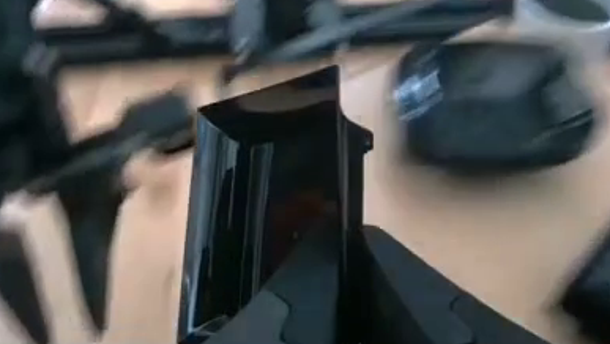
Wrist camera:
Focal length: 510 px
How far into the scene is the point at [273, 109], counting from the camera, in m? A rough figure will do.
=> 0.12
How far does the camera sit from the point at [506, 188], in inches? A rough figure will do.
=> 17
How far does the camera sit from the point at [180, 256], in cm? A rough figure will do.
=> 40
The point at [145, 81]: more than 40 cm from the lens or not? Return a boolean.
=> True
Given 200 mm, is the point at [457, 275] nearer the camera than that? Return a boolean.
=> False
